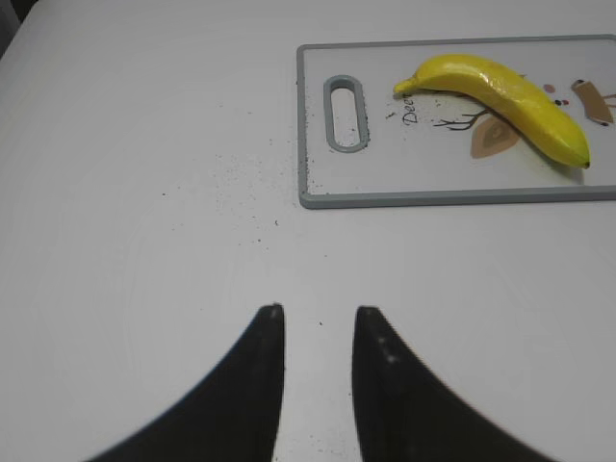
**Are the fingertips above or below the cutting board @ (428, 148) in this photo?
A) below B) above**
A)

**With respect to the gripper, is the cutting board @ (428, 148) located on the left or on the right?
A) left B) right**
B)

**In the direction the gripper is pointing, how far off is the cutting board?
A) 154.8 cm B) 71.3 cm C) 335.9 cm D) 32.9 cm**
D)

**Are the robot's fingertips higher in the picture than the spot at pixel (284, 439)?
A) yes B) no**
A)

